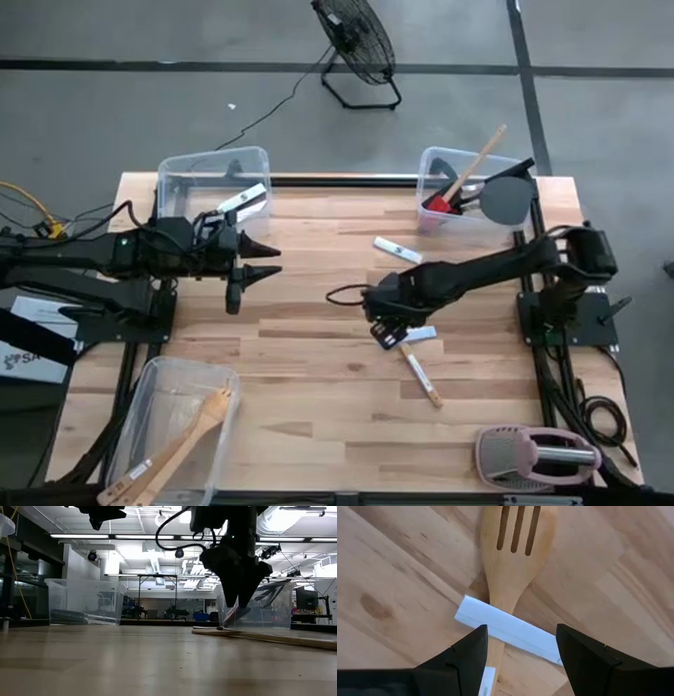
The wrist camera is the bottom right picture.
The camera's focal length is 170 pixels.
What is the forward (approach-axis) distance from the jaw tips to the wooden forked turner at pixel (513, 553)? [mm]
51 millimeters

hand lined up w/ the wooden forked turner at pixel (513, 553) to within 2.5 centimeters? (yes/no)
no

